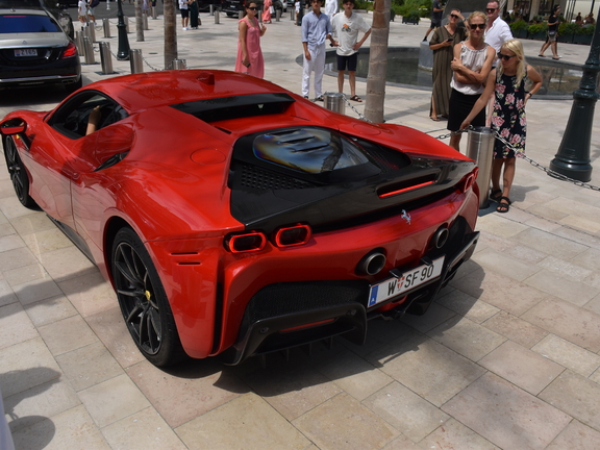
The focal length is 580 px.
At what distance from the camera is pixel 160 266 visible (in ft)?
9.54

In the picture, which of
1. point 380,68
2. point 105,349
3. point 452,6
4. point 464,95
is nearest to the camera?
point 105,349

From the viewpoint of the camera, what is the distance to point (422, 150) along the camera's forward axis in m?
3.80

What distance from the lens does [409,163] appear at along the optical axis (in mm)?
3534

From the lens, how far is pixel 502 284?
4538mm

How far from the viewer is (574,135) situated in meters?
7.08

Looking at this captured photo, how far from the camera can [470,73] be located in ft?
21.1

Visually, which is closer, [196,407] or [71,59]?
[196,407]

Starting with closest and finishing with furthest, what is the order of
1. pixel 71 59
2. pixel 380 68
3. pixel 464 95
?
pixel 464 95, pixel 380 68, pixel 71 59

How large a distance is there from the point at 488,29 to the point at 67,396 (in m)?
8.38

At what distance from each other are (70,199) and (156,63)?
530 inches

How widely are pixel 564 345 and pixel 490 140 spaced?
2575mm

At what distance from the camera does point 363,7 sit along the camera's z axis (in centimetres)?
4036

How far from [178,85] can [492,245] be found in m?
3.07

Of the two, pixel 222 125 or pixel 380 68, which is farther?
pixel 380 68

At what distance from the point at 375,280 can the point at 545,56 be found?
20.1 metres

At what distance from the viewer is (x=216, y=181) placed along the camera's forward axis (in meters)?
2.97

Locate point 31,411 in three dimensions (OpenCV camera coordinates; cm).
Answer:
(-141, 99, 309)

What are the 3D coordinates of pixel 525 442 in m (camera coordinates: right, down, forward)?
(1.14, 1.09, 2.92)

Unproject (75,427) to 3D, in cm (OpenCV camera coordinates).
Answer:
(-114, 103, 298)

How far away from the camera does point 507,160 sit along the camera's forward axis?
240 inches

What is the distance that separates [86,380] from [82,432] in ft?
1.43

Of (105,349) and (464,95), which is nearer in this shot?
(105,349)
